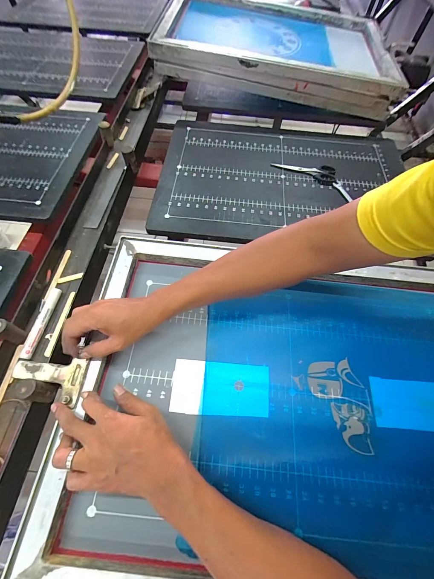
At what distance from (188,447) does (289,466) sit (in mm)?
136

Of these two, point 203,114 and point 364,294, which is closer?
point 364,294

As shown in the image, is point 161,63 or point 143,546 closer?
point 143,546

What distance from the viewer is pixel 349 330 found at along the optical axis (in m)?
0.430

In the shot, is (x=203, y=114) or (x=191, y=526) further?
(x=203, y=114)

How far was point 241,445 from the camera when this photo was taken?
34.3 cm

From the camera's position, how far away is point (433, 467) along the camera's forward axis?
34.3 cm

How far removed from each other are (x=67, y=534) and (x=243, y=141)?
0.811m

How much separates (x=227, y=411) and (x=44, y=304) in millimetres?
338

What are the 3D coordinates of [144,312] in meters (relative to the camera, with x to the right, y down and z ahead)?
(-0.098, 0.032, 0.345)

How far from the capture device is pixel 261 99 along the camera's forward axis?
0.740 meters

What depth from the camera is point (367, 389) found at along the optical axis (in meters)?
0.385

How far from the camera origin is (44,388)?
0.329 m

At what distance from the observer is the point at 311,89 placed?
69.6 centimetres

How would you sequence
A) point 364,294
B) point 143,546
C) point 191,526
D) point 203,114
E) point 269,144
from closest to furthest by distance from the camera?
point 191,526 < point 143,546 < point 364,294 < point 269,144 < point 203,114

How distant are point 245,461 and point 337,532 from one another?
0.426 ft

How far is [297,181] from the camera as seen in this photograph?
1.995 ft

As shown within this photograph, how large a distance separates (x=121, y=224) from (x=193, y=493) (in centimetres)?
171.5

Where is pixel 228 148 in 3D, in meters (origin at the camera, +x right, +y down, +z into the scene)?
(0.029, -0.368, 0.661)

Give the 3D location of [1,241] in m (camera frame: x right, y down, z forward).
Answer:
(-1.316, -0.292, 1.548)

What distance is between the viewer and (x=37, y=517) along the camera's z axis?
280 millimetres

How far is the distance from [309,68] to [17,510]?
1.695m

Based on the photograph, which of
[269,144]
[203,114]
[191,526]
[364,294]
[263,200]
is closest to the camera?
[191,526]
